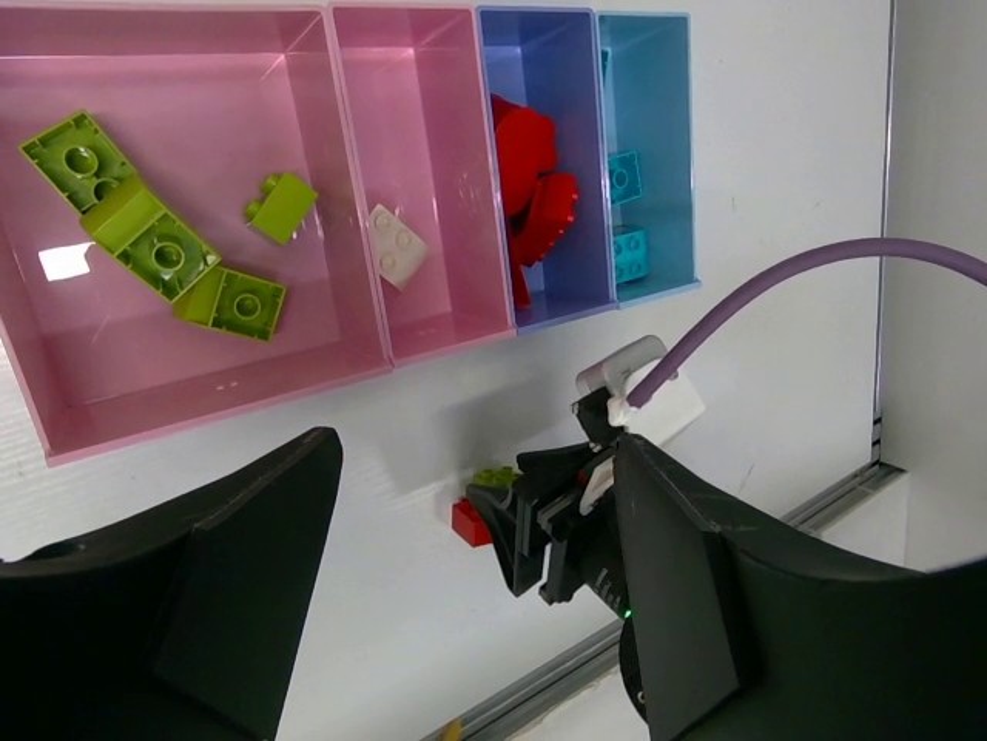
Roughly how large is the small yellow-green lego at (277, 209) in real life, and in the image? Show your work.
Physical size ~ 3.2 cm
Endpoints: (262, 232), (298, 178)
Apparent size = sqrt((298 - 262)**2 + (232 - 178)**2) = 65 px
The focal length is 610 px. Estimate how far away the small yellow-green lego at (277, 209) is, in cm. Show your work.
Depth = focal length * physical size / apparent size = 610 * 3.2 / 65 = 30.0 cm
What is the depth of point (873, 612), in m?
0.05
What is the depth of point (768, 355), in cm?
58.2
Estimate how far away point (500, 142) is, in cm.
34.1
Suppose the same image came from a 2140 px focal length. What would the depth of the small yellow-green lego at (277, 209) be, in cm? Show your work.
Depth = focal length * physical size / apparent size = 2140 * 3.2 / 65 = 105.4 cm
